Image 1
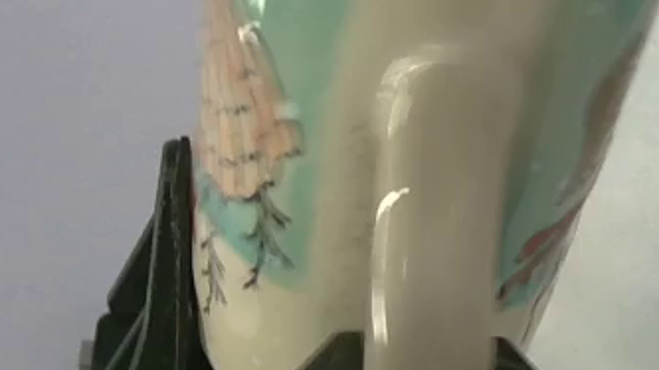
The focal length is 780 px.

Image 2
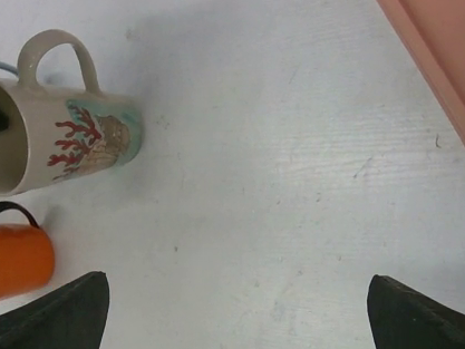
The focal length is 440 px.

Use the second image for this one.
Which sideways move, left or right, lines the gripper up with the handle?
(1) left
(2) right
(1)
